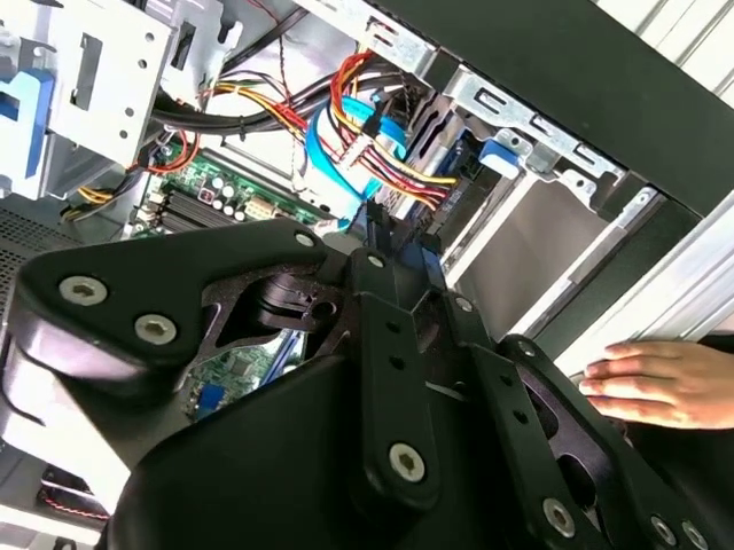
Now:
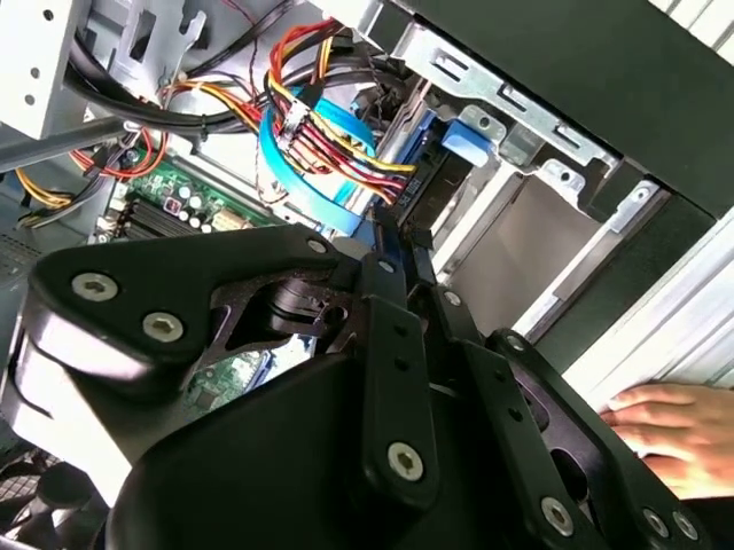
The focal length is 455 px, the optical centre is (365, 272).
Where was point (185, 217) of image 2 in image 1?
[219, 205]
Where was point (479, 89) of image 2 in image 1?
[514, 120]
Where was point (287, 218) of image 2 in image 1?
[312, 201]
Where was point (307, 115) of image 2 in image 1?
[371, 144]
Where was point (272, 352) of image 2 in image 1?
hidden
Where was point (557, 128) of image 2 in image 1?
[577, 149]
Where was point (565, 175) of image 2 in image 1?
[580, 182]
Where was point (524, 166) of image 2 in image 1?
[545, 173]
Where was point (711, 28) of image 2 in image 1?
[702, 15]
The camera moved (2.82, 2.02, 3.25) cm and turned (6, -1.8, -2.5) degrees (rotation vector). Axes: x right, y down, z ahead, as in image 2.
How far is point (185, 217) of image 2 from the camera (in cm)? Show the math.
In image 1: (219, 205)
Lens distortion: small
Without the rotation = (219, 205) rotated by (-6, 1.8, 2.5) degrees = (238, 248)
Disparity in x = 238 − 185 = 53 px
Pixels from centre = 238 − 365 = -127 px
Depth = (focal length × move right − pixels from centre × move ahead) / disparity = (455 × 2.82 − (-127) × 3.25) / 53 = (1283.1 − (-412.75)) / 53 = 1695.85 / 53 = 32.0 cm
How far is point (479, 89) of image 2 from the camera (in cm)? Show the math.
In image 1: (514, 120)
Lens distortion: small
Without the rotation = (514, 120) rotated by (-6, 1.8, 2.5) degrees = (531, 177)
Disparity in y = 177 − 89 = 88 px
Pixels from centre = 177 − 272 = -95 px
Depth = (focal length × move down − pixels from centre × move ahead) / disparity = (455 × 2.02 − (-95) × 3.25) / 88 = (919.1 − (-308.75)) / 88 = 1227.85 / 88 = 14.0 cm
